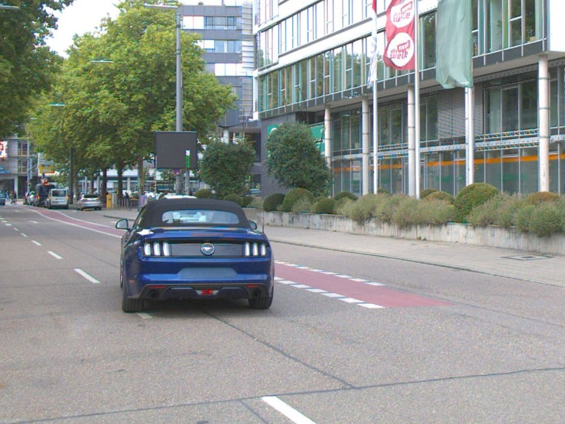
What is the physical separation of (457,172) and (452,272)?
2851 centimetres

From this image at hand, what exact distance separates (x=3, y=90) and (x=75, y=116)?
845 inches

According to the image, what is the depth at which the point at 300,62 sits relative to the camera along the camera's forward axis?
5705cm

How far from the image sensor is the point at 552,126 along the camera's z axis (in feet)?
112

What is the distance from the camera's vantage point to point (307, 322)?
1065 centimetres

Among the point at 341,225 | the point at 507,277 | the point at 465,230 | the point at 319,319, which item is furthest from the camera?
the point at 341,225

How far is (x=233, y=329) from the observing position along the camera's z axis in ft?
32.2

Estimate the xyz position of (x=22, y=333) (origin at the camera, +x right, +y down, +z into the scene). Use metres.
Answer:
(-2.88, 1.28, 10.06)

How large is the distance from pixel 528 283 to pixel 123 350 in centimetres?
883

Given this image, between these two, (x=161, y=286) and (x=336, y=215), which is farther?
(x=336, y=215)

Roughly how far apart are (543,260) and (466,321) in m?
9.08

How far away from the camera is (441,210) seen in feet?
82.1

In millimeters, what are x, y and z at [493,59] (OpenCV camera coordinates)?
(8948, -6159, 36356)

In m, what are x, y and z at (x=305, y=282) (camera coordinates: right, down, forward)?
(0.41, 1.19, 15.61)

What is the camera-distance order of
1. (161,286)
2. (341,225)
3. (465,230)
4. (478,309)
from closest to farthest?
(161,286) → (478,309) → (465,230) → (341,225)

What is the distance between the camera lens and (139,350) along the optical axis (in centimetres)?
875

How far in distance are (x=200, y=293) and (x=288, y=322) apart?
112 cm

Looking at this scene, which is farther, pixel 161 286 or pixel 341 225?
pixel 341 225

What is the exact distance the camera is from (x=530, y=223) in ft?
67.6

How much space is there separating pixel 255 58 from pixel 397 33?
1533 inches

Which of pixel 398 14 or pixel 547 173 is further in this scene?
pixel 547 173

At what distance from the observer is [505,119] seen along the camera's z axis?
39366mm

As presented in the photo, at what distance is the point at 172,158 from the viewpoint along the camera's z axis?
5244 cm
